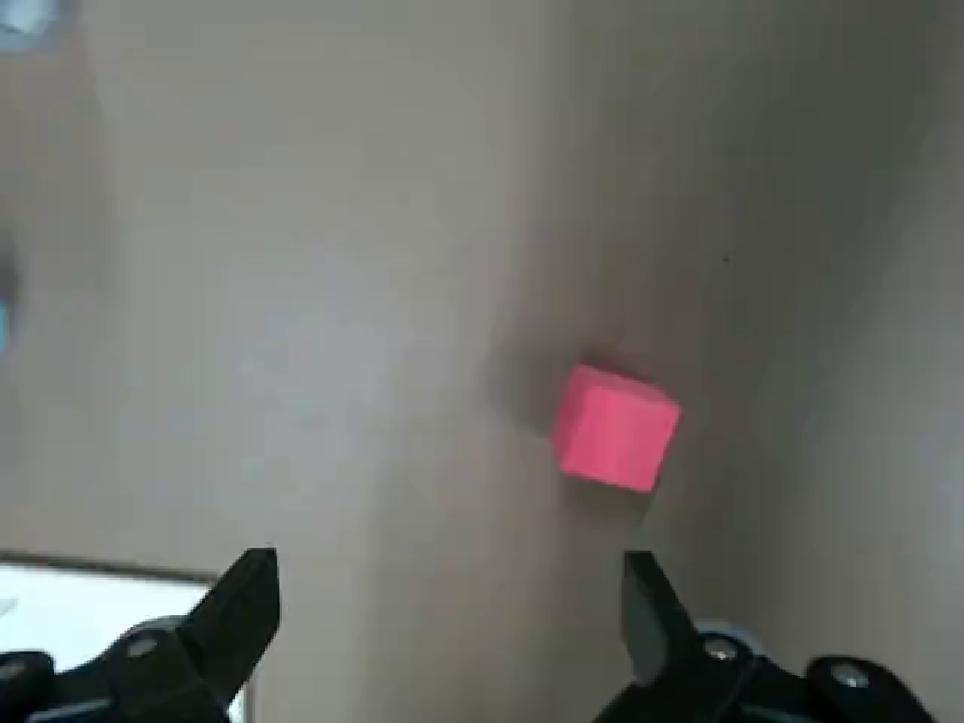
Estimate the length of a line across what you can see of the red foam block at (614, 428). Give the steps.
Actual span ≈ 7.7 cm
Edge pixels: (558, 411), (667, 444)
Apparent span = sqrt((667 - 558)^2 + (444 - 411)^2) = 114 px
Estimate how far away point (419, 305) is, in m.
0.40
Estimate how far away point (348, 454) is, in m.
0.43
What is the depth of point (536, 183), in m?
0.39
